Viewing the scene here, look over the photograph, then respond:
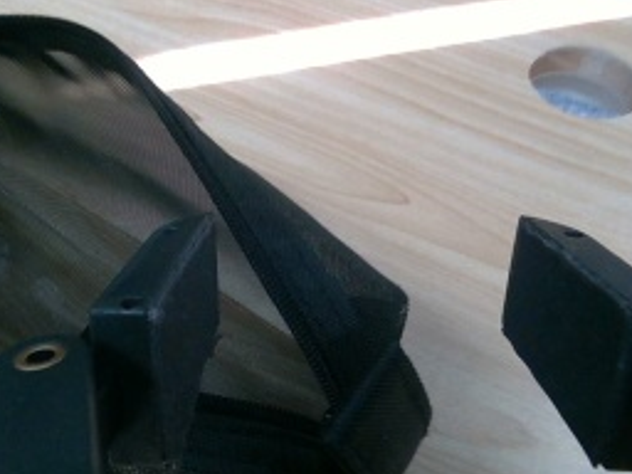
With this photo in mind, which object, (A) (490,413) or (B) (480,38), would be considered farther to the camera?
(B) (480,38)

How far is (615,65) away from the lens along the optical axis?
24.9 cm

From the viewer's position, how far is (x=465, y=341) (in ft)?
0.56

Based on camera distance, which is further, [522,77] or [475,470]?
[522,77]

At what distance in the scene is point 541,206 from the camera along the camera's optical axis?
0.663ft

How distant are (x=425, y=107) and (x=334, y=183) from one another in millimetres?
59

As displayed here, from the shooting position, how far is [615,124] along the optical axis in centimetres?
22.5

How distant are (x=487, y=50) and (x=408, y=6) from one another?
0.05m

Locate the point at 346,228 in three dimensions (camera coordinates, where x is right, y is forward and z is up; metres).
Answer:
(0.011, 0.199, 0.003)

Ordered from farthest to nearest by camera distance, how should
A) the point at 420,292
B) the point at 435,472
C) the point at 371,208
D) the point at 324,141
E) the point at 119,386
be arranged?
the point at 324,141
the point at 371,208
the point at 420,292
the point at 435,472
the point at 119,386

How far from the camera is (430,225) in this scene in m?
0.20

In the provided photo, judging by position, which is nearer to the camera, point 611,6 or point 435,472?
point 435,472

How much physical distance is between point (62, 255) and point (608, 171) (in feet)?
0.69

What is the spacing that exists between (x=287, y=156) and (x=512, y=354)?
11.3 cm

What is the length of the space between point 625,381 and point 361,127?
173 millimetres

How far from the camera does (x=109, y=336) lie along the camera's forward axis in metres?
0.07

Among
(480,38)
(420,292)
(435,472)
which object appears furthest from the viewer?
(480,38)

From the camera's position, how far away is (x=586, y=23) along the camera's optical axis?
0.27 m

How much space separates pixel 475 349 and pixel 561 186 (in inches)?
3.13

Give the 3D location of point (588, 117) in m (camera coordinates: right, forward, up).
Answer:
(0.116, 0.229, 0.051)

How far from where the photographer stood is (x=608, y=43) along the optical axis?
0.26 m

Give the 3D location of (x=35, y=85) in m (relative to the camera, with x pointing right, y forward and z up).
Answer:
(-0.117, 0.221, 0.064)

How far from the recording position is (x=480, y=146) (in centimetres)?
22.0
